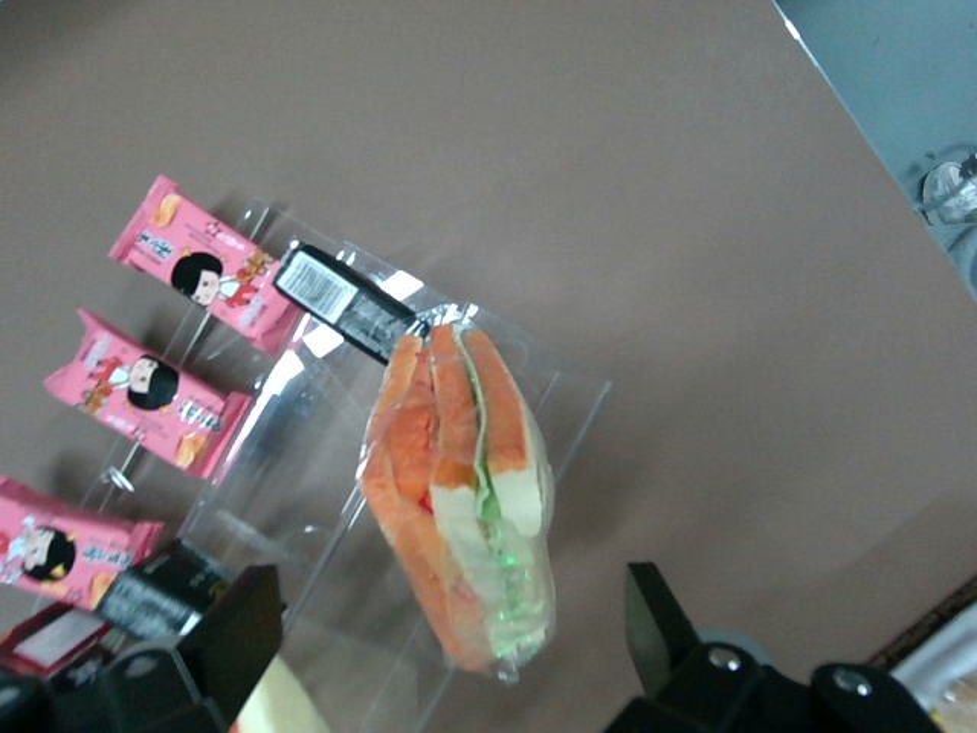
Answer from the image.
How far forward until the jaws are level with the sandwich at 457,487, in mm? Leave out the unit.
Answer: 10
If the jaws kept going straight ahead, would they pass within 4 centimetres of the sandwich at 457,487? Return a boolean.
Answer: true
